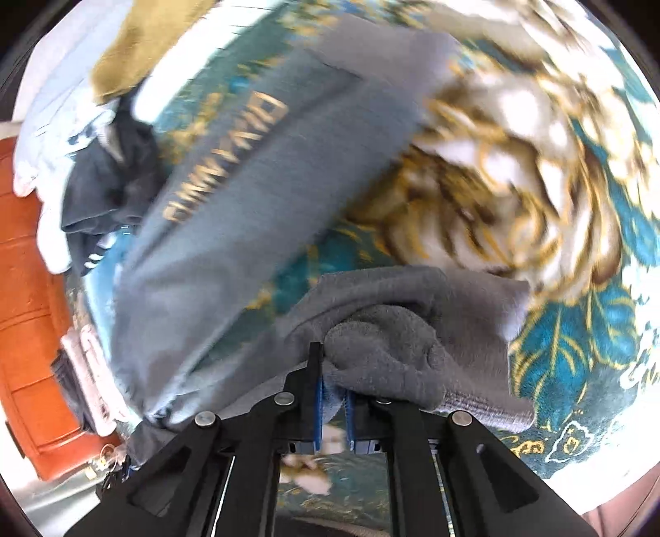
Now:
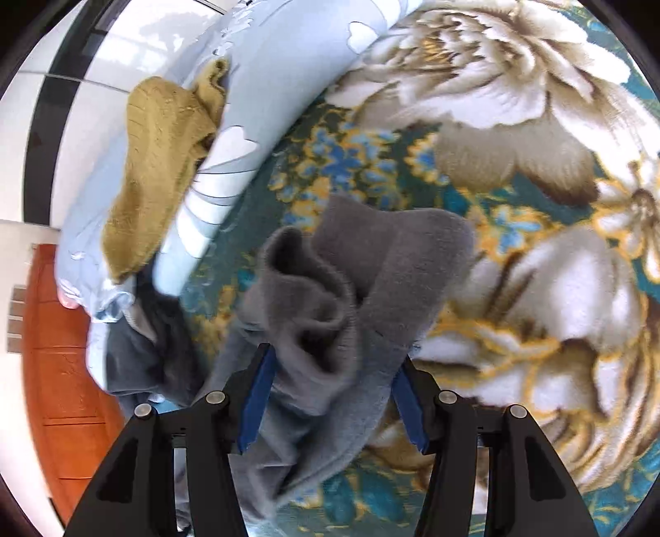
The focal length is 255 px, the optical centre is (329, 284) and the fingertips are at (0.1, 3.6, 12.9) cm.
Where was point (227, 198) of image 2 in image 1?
[239, 27]
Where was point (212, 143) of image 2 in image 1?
out of view
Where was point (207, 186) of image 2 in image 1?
[221, 16]
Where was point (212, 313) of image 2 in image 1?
[190, 121]
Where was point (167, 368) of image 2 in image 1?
[129, 184]
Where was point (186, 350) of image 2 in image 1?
[152, 167]
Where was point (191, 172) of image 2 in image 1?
[207, 6]
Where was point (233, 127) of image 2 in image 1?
out of view
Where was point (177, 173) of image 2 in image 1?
[192, 7]
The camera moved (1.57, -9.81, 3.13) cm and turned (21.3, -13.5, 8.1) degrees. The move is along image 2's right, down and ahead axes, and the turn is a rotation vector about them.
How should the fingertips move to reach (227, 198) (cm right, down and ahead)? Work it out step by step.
Same point in image 1: (239, 27)
Lens distortion: too large to triangulate
Depth by eye ≈ 22.1 cm
Right of the camera ≈ -9.8 cm
Down from the camera ≈ -8.2 cm
From the fingertips = (right, down, depth) - fingertips = (-9.8, -8.2, 22.1) - (0.1, 3.6, 12.9) = (-9.9, -11.8, 9.2) cm
Between the fingers? no
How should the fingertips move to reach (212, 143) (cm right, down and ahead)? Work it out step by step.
Same point in image 1: out of view, so can't triangulate
Depth by eye ≈ 20.2 cm
Right of the camera ≈ -11.4 cm
Down from the camera ≈ -13.8 cm
From the fingertips = (right, down, depth) - fingertips = (-11.4, -13.8, 20.2) - (0.1, 3.6, 12.9) = (-11.5, -17.4, 7.3) cm
Between the fingers? no
